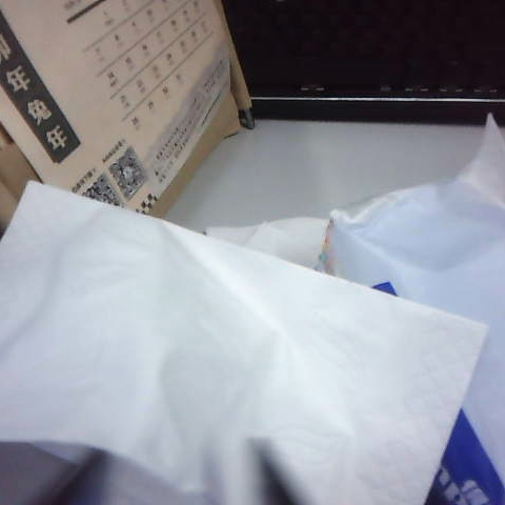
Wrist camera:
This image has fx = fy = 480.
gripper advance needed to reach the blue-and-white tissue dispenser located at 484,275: 0.067 m
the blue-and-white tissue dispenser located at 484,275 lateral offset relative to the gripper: Right by 0.090 m
